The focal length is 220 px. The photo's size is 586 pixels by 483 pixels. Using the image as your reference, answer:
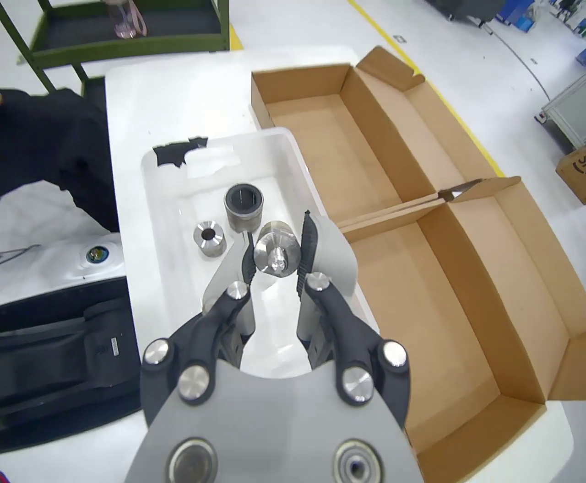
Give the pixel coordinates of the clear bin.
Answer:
(293, 146)

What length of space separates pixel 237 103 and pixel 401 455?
51.5 centimetres

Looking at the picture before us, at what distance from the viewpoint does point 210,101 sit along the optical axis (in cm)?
43.0

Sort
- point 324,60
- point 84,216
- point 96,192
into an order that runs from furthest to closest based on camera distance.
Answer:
point 84,216 → point 324,60 → point 96,192

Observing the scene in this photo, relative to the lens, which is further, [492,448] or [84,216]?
[84,216]

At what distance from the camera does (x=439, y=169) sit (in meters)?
0.375

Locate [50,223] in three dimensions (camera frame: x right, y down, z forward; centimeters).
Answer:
(-94.4, -3.2, 82.1)

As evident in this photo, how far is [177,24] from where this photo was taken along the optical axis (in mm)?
775

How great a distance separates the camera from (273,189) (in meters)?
0.375

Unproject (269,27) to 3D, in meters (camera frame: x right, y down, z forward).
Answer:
(-0.123, -1.503, 1.528)

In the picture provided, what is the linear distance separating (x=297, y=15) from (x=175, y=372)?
236.8 centimetres

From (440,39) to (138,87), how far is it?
2783 mm

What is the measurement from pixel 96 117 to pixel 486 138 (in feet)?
6.908

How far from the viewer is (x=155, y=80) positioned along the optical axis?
1.422 ft

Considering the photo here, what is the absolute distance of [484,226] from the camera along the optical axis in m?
0.348

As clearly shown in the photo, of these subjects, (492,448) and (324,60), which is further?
(324,60)

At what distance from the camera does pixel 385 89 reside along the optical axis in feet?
1.509

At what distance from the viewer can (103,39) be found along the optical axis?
67.9cm
